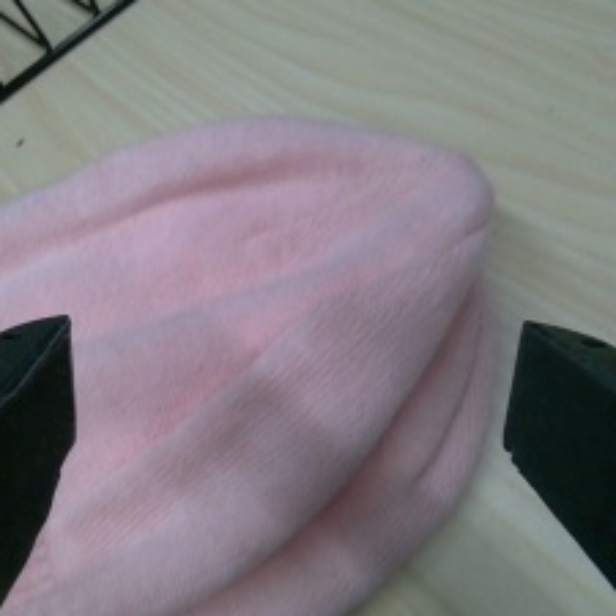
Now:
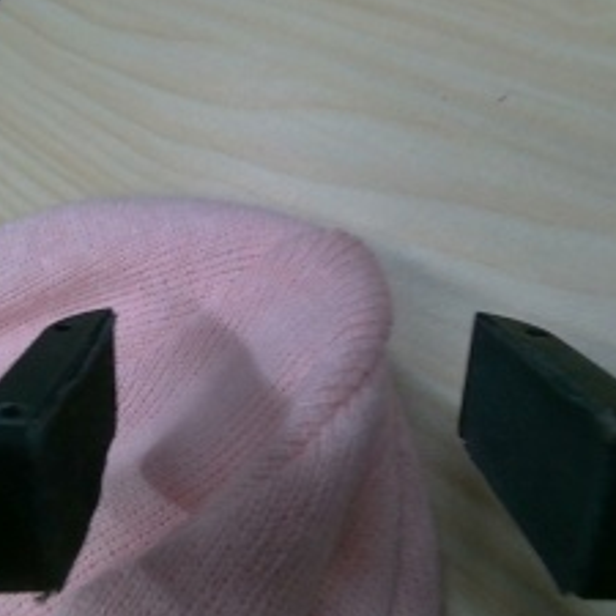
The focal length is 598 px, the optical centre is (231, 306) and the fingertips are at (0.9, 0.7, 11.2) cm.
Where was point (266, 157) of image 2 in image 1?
[381, 122]
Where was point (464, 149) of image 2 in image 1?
[523, 137]
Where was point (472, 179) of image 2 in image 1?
[527, 155]
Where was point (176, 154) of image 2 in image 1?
[311, 110]
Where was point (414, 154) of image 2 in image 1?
[488, 135]
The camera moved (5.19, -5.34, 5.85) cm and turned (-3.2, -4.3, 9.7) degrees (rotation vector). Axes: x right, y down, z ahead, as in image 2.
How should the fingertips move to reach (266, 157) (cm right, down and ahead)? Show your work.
Match in image 1: (381, 122)
Lens distortion: small
Corrected for the turn = (381, 122) rotated by (3.2, 4.3, -9.7) degrees = (395, 53)
Disparity in x = 395 − 266 = 129 px
Pixels from centre = 395 − 231 = 164 px
Depth = (focal length × move right − pixels from centre × move ahead) ÷ disparity = (598 × 5.19 − 164 × 5.85) ÷ 129 = (3103.62 − 959.4) ÷ 129 = 2144.22 ÷ 129 = 16.6 cm
Right of the camera = (x − centre x) × depth ÷ focal length = (266 − 231) × 16.6 ÷ 598 = 1.0 cm
Down from the camera = (y − centre y) × depth ÷ focal length = (157 − 306) × 16.6 ÷ 598 = -4.1 cm
From the fingertips = (right, down, depth) − fingertips = (1.0, -4.1, 16.6) − (0.9, 0.7, 11.2) = (0.1, -4.8, 5.4) cm
Is that point where the fingertips would close? no
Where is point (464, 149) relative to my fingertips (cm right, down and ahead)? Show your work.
Match in image 1: (523, 137)
Lens distortion: small
Corrected for the turn = (523, 137) rotated by (3.2, 4.3, -9.7) degrees = (549, 39)
Disparity in y = 39 − 149 = -110 px
Pixels from centre = 39 − 306 = -267 px
Depth = (focal length × move down − pixels from centre × move ahead) ÷ disparity = (598 × (-5.34) − (-267) × 5.85) ÷ (-110) = (-3193.32 − (-1561.95)) ÷ (-110) = -1631.37 ÷ (-110) = 14.8 cm
Right of the camera = (x − centre x) × depth ÷ focal length = (464 − 231) × 14.8 ÷ 598 = 5.8 cm
Down from the camera = (y − centre y) × depth ÷ focal length = (149 − 306) × 14.8 ÷ 598 = -3.9 cm
From the fingertips = (right, down, depth) − fingertips = (5.8, -3.9, 14.8) − (0.9, 0.7, 11.2) = (4.9, -4.6, 3.6) cm
Is that point where the fingertips would close? no
